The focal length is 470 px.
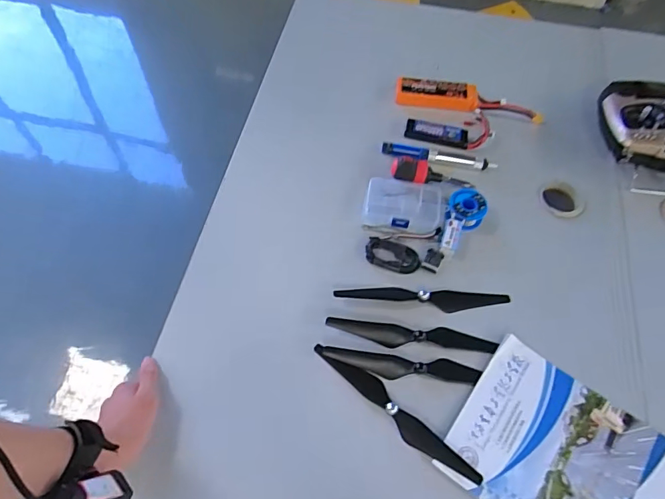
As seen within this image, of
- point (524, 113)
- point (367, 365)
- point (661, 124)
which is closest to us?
point (367, 365)

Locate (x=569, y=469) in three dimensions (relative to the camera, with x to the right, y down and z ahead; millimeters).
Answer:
(262, 243, 515)

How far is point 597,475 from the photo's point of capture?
1.680 feet

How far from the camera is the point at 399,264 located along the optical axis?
0.634 m

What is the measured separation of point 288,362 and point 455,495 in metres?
0.239

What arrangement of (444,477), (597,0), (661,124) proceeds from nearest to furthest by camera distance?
(444,477), (661,124), (597,0)

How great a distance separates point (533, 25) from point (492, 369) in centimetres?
62.0

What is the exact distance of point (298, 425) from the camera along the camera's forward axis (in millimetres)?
554

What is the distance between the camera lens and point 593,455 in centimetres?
52.2

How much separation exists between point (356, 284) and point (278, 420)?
0.194m

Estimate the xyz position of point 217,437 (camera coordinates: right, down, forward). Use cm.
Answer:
(-13.6, 22.2, 55.2)

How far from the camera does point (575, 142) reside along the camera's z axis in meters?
0.716

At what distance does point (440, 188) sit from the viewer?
683mm

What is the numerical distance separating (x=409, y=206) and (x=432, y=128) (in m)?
0.146

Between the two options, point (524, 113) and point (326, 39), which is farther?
point (326, 39)

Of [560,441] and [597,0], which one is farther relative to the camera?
[597,0]

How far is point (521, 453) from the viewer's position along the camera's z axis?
521 millimetres

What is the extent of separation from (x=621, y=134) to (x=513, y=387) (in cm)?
38.8

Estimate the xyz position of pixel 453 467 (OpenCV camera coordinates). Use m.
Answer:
(0.132, 0.238, 0.507)

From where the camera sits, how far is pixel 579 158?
70.2cm

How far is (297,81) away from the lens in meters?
0.821

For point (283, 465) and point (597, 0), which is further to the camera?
point (597, 0)

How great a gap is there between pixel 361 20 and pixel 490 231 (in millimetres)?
464
